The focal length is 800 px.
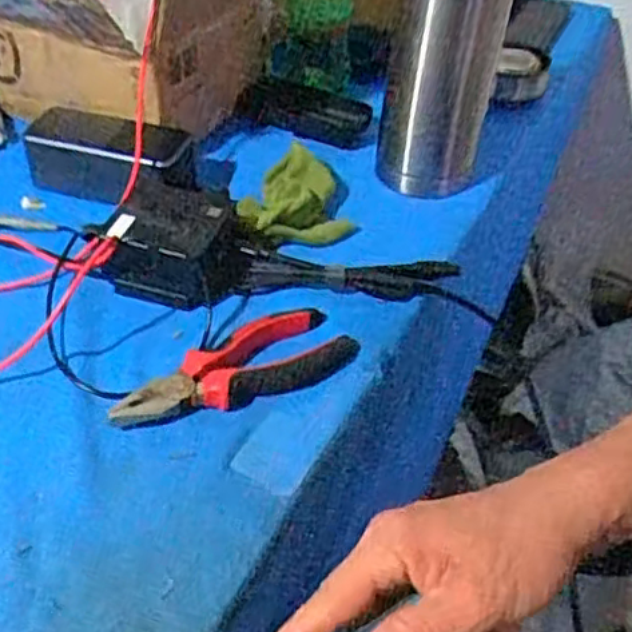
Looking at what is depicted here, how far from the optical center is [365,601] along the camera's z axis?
1.101 feet

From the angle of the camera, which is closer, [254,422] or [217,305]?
[254,422]

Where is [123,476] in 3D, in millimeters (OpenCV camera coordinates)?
(-112, 94, 454)

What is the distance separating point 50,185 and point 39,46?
0.364 ft

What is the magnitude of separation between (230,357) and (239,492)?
9.4 centimetres

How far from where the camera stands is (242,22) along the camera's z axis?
0.656 meters

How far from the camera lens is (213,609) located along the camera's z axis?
1.280ft

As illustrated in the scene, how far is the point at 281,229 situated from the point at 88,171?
158 mm

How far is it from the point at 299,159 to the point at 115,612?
0.370 m

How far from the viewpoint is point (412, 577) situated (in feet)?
1.099

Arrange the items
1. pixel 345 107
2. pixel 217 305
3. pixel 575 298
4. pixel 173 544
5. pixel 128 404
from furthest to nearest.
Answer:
pixel 575 298 > pixel 345 107 > pixel 217 305 > pixel 128 404 > pixel 173 544

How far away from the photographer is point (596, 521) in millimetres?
348

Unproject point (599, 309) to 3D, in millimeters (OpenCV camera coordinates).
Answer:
(368, -5, 1097)

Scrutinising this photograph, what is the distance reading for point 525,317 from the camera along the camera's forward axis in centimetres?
108.5

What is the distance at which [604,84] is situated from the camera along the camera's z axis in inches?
36.94

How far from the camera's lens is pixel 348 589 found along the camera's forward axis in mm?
337

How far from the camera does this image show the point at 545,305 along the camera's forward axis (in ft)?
3.560

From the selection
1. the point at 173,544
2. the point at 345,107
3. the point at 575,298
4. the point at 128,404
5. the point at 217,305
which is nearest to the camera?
the point at 173,544

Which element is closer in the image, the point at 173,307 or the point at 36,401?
the point at 36,401

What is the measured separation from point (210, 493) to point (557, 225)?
0.730m

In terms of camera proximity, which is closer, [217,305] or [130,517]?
[130,517]

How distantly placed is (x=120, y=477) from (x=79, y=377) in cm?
8.1

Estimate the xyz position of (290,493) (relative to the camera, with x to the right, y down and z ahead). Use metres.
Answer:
(-0.014, 0.100, 0.445)
